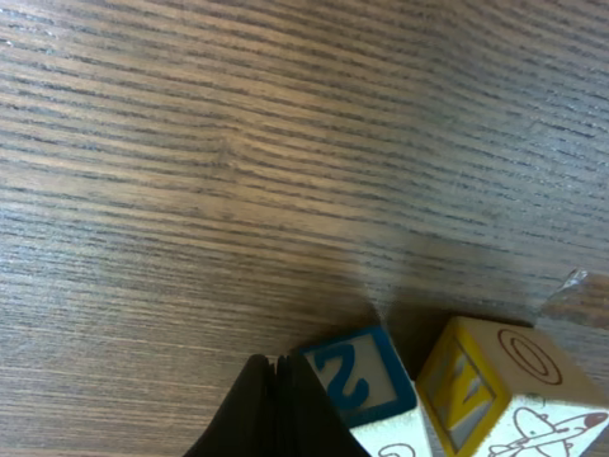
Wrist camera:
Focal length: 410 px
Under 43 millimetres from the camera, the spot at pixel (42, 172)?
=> No
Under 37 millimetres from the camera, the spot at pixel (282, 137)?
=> No
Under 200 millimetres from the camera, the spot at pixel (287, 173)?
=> Yes
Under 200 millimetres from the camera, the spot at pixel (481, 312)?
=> Yes
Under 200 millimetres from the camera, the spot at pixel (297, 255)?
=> Yes
